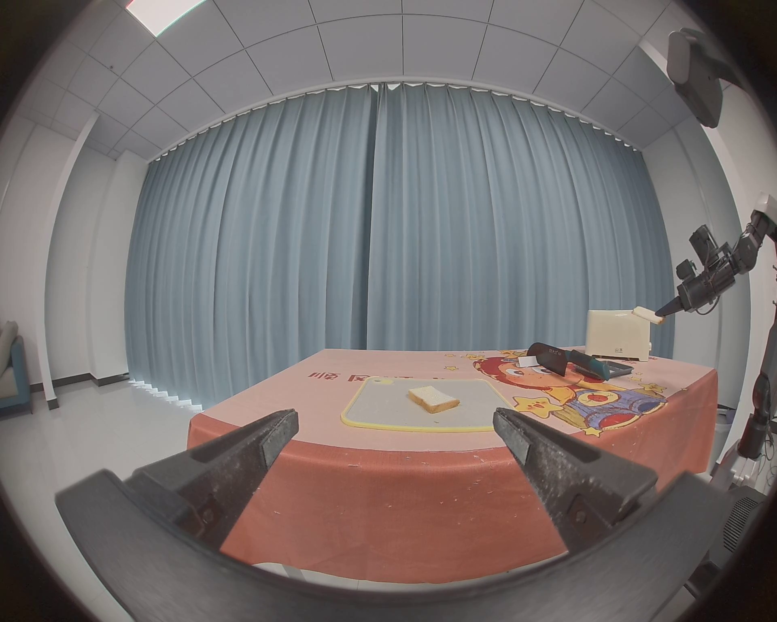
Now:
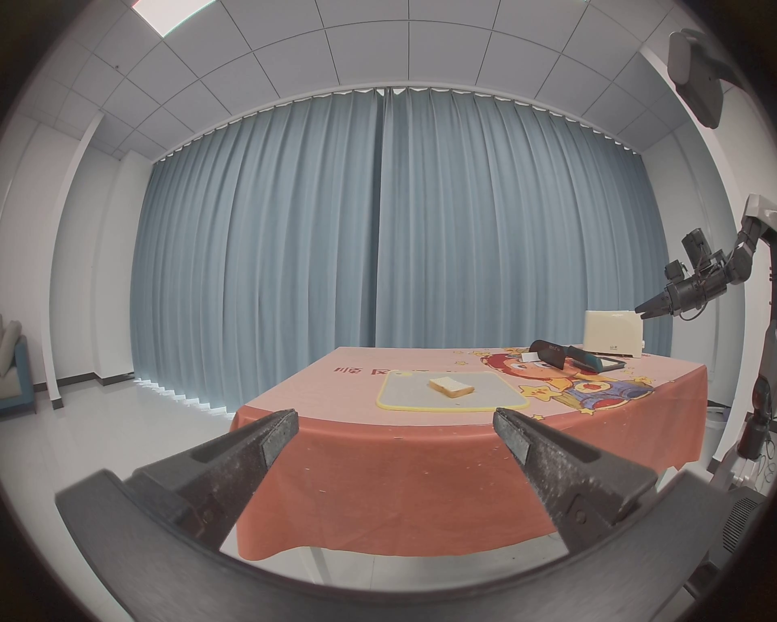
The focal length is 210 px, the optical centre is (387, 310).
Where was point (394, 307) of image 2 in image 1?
[386, 307]
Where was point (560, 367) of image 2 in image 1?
[561, 373]
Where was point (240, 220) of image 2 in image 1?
[231, 219]
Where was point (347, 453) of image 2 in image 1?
[298, 476]
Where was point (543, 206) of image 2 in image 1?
[542, 203]
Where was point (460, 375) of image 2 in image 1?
[446, 383]
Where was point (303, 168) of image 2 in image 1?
[295, 165]
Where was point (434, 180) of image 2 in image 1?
[428, 176]
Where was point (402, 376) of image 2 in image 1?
[380, 384]
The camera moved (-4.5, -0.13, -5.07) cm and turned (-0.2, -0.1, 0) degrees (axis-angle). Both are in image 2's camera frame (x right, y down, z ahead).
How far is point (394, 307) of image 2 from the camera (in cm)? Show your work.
In image 1: (386, 307)
Lens distortion: small
Corrected for the turn = (386, 307) rotated by (0.2, 0.1, 0) degrees = (386, 306)
Disparity in x = 386 - 394 = -8 px, too small to triangulate
Estimated depth ≈ 131.7 cm
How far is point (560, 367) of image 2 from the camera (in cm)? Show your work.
In image 1: (561, 373)
Lens distortion: too large to triangulate
Estimated depth ≈ 44.2 cm
